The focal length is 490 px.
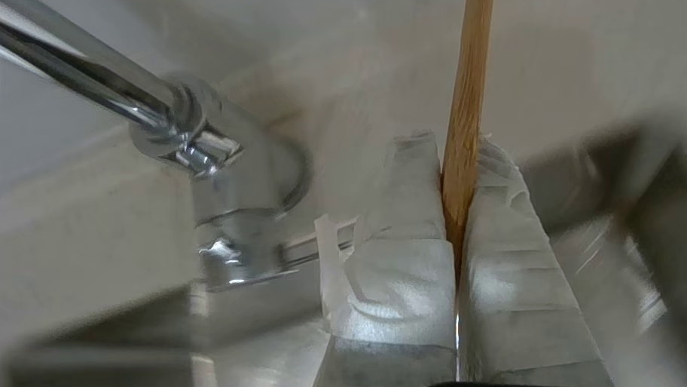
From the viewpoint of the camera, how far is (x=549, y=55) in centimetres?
28.1

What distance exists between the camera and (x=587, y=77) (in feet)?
0.89

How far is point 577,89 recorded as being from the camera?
0.886ft

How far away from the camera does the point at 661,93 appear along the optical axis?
0.25 metres

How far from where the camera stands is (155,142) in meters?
0.26

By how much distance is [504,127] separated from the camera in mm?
285

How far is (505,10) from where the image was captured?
0.974 feet

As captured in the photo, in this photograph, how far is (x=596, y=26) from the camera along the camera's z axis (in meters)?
0.28
